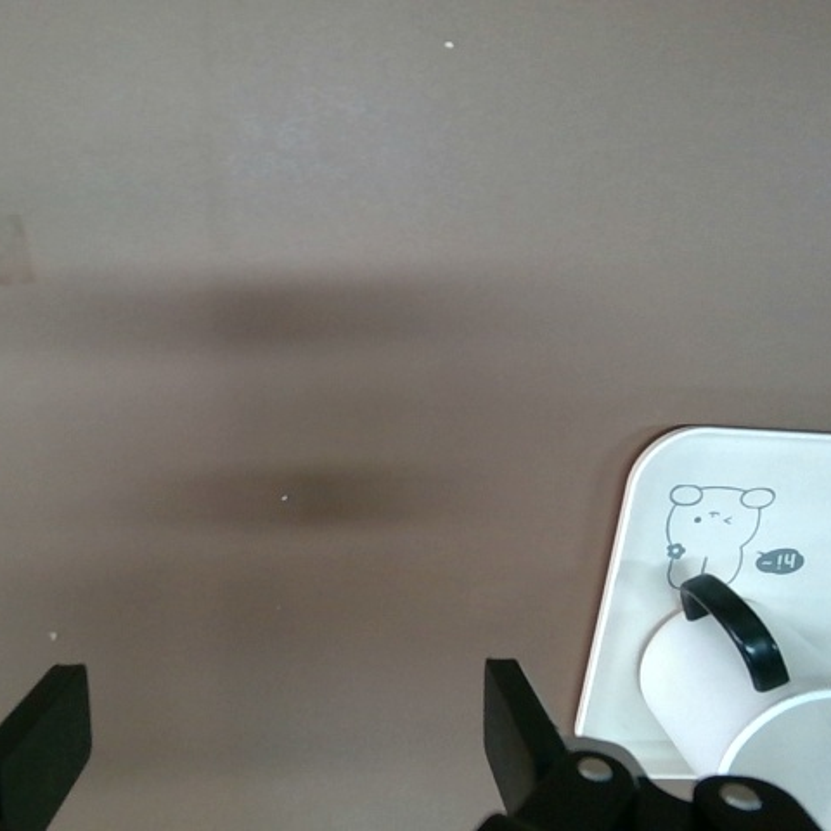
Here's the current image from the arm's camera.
Question: After flipping this image so left swaps with right, is the white cup on the left or right?
Answer: Left.

Question: Between the white cup and the image centre, which has the smaller pixel x-coordinate, the centre or the object?
Answer: The centre.

